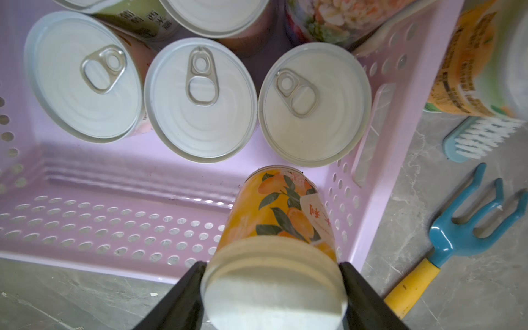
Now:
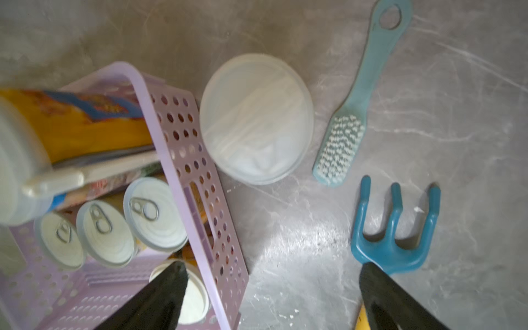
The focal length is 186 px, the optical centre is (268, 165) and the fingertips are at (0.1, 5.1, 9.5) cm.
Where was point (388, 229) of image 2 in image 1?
[475, 217]
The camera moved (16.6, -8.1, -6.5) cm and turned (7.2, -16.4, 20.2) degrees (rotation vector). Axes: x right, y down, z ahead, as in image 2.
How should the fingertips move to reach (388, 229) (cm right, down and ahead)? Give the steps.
In image 1: (475, 217)
Lens distortion: small
Corrected for the turn = (475, 217) rotated by (-7.2, 16.4, -20.2) degrees = (683, 145)
Shift in x = 683 - 388 = 295 px
Pixels from centre = 683 - 268 = 415 px
Depth = (focal length * move right - pixels from centre * move ahead) / shift = (186 * 16.6 - 415 * (-6.5)) / 295 = (3087.6 - (-2697.5)) / 295 = 5785.1 / 295 = 19.6 cm
Right of the camera ≈ 12.6 cm
Down from the camera ≈ 6.3 cm
Offset = (right, down, depth) - fingertips = (12.6, 6.3, 19.6) - (0.1, 5.1, 9.5) = (12.5, 1.2, 10.1) cm
Is that point where the fingertips would close? no
